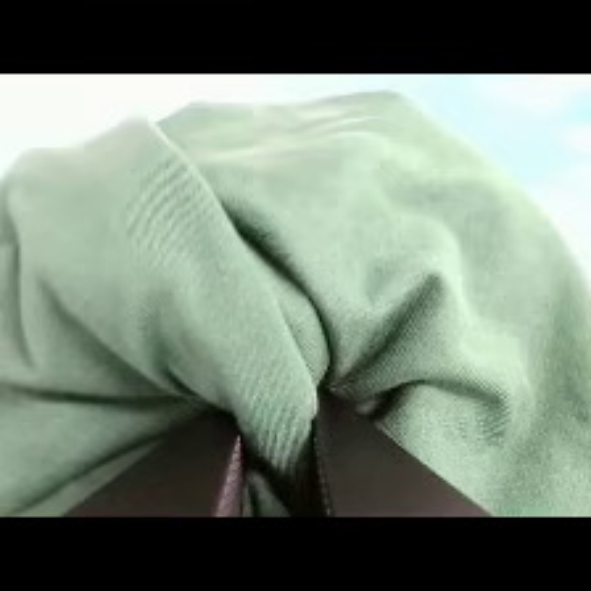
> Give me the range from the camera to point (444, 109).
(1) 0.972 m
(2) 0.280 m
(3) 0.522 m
3
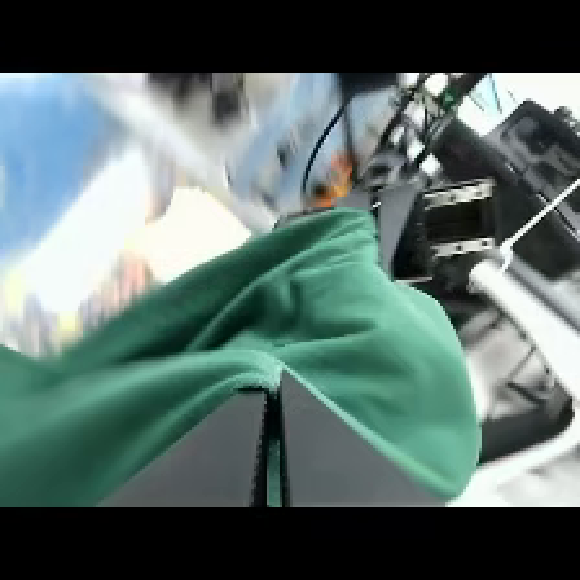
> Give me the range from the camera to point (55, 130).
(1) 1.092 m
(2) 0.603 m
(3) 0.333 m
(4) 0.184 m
1
